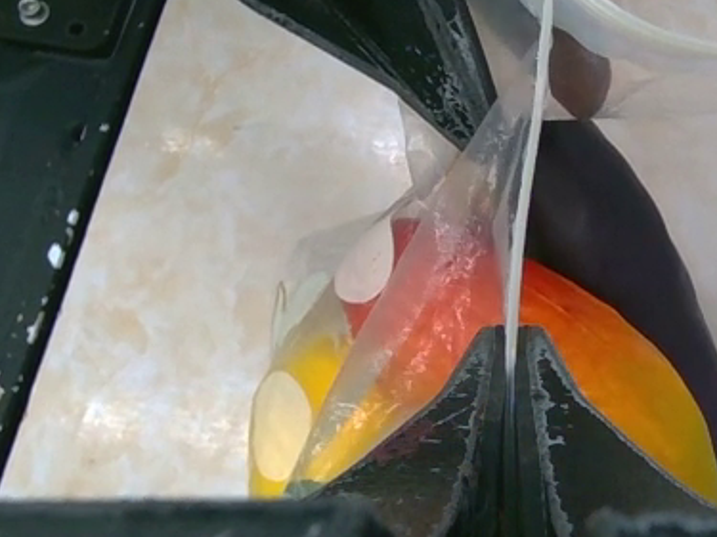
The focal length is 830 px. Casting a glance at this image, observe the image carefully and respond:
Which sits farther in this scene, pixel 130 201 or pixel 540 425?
pixel 130 201

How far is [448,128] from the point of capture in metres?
0.17

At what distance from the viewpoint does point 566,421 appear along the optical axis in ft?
0.32

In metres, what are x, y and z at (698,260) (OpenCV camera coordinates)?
(0.154, -0.003, 0.355)

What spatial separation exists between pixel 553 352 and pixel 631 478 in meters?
0.05

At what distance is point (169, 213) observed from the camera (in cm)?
39.6

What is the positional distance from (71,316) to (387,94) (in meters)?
0.17

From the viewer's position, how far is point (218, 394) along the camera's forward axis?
1.207 ft

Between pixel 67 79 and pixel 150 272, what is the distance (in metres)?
0.11

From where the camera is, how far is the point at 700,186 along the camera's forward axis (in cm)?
36.5

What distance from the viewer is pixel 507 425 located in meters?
0.10

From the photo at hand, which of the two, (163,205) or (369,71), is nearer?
(369,71)

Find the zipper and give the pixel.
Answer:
[534,132]

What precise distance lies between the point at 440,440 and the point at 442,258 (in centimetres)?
9.2

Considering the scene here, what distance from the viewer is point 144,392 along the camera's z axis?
0.37m

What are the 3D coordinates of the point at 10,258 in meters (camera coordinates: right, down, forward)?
(-0.147, -0.005, 0.397)

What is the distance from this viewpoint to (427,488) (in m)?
0.08

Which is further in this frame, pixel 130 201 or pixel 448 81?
pixel 130 201
